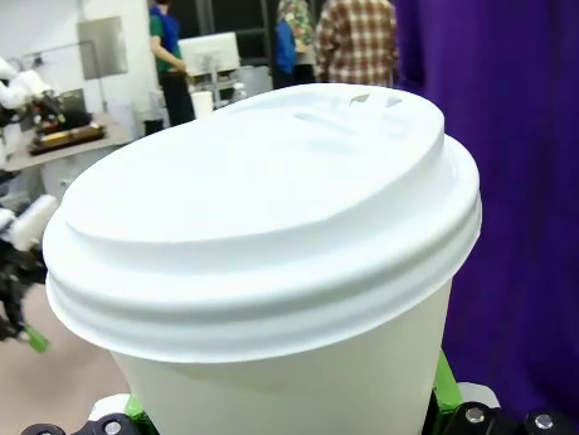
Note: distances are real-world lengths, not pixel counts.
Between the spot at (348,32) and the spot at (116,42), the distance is 4.31 meters.
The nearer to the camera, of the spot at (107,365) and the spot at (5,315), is the spot at (5,315).
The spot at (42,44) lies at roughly 4.99 meters from the camera.
